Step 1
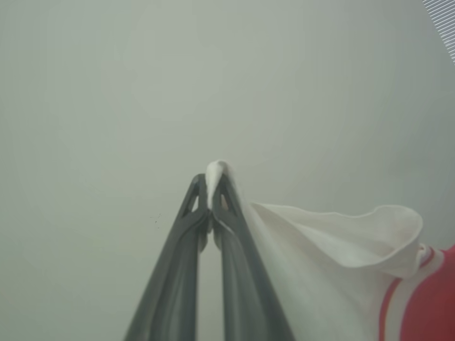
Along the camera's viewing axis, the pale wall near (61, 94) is 0.460 m out.
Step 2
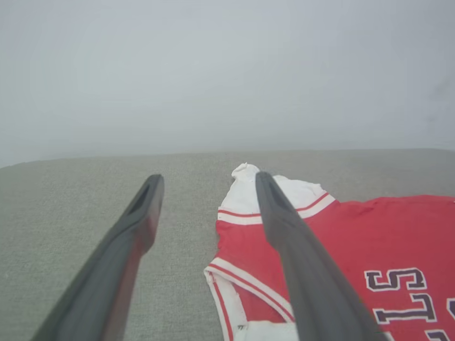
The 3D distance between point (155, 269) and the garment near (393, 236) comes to 0.287 m.
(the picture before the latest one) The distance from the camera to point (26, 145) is 0.450 m.
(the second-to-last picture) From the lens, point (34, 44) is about 0.461 m away.
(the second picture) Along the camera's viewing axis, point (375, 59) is 0.587 m out.
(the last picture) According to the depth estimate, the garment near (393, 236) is 0.292 m from the camera.
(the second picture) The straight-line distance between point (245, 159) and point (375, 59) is 0.455 m.
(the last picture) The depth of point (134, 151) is 0.631 m.
